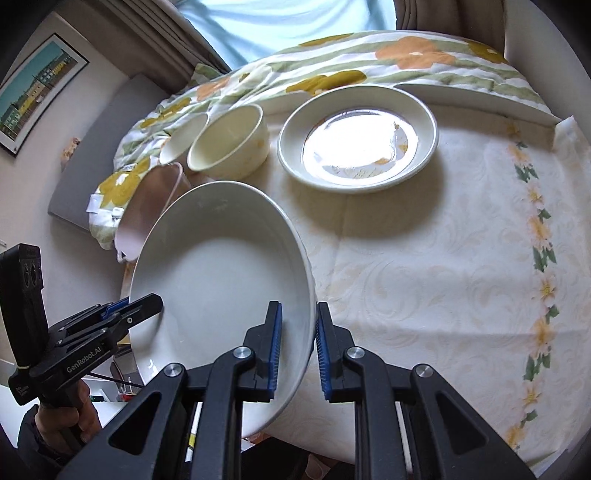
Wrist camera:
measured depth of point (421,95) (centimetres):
19
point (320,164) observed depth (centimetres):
23
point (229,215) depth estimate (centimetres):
16
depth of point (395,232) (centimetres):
18
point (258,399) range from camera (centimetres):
6
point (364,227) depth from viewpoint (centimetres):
19
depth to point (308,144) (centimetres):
25
